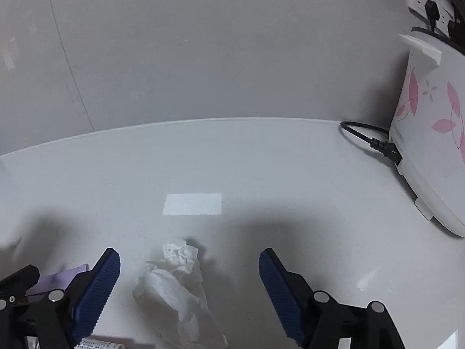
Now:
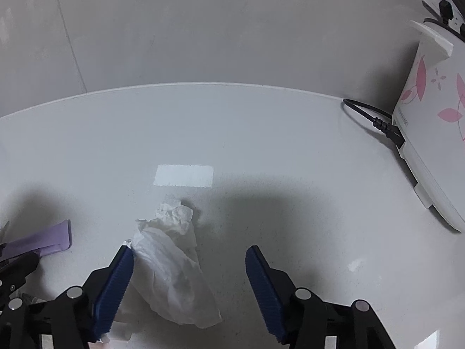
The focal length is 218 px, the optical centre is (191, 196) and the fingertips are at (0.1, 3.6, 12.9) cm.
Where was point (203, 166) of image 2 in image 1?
[210, 193]
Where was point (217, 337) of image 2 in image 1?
out of view
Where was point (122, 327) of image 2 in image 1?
out of view
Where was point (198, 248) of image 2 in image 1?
[205, 283]
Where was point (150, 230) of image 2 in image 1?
[158, 271]
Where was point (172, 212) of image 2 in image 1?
[178, 252]
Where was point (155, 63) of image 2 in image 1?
[159, 100]
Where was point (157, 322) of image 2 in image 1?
out of view
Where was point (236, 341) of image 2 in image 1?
out of view
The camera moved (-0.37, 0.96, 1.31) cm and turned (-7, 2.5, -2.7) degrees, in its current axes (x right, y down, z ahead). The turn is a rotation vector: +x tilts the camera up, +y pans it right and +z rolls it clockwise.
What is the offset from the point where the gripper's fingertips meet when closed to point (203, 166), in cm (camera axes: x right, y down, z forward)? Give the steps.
Match in image 1: (210, 193)
Lens distortion: small
With the camera's turn undone = (210, 193) rotated by (7, -2.5, 2.7) degrees = (201, 167)
Parallax in x = 201 - 203 = -2 px, too small to triangulate
Depth by eye ≈ 19.1 cm
Right of the camera = (x - centre x) · depth / focal length = (203 - 191) · 19.1 / 218 = 1.1 cm
Down from the camera = (y - centre y) · depth / focal length = (166 - 196) · 19.1 / 218 = -2.6 cm
From the fingertips = (right, down, depth) - fingertips = (1.1, -2.6, 19.1) - (0.1, 3.6, 12.9) = (1.0, -6.2, 6.2) cm
Between the fingers? no
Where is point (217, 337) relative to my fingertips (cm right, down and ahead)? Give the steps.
Match in image 1: out of view, so can't triangulate
Depth by eye ≈ 11.4 cm
Right of the camera ≈ 1.6 cm
Down from the camera ≈ 8.8 cm
From the fingertips = (right, down, depth) - fingertips = (1.6, 8.8, 11.4) - (0.1, 3.6, 12.9) = (1.5, 5.2, -1.5) cm
Between the fingers? no
